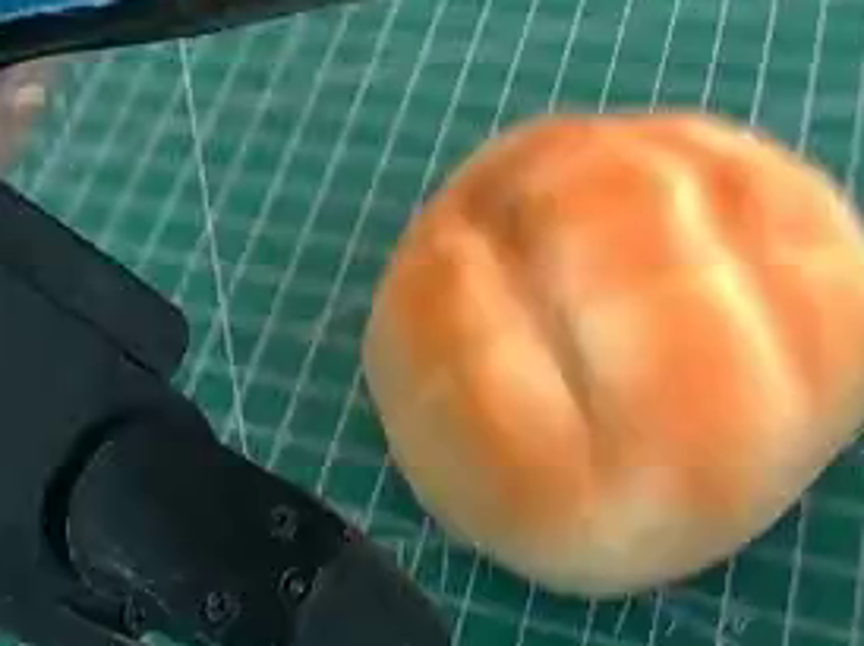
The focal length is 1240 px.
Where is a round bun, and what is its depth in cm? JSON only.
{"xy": [632, 345], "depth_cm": 16.6}
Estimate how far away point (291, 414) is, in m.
0.213
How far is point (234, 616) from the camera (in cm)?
9.5
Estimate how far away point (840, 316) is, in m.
0.173
